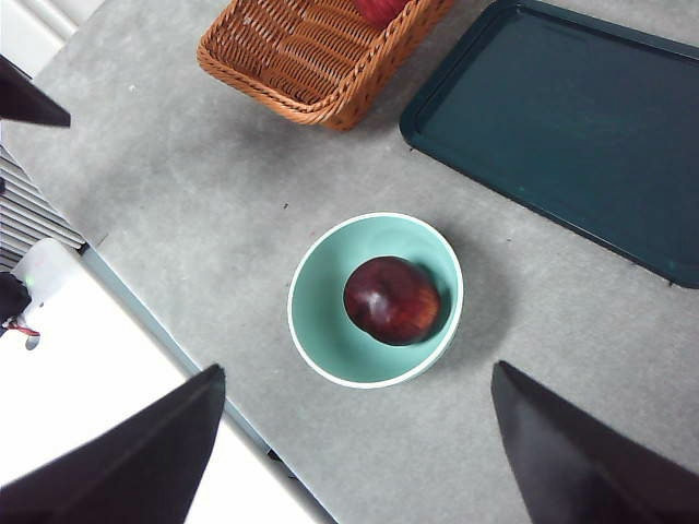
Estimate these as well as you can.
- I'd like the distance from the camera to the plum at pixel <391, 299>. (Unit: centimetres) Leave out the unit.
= 31.1
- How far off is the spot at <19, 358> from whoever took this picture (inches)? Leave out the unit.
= 19.1
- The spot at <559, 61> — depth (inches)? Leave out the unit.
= 15.4
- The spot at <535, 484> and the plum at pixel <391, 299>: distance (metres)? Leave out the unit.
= 0.214
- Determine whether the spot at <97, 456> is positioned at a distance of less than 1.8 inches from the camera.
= No
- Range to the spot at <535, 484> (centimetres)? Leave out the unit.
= 9.9
